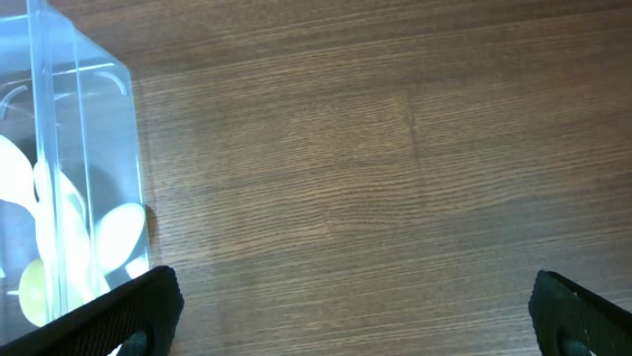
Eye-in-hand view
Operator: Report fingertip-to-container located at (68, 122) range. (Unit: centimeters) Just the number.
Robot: 29.3
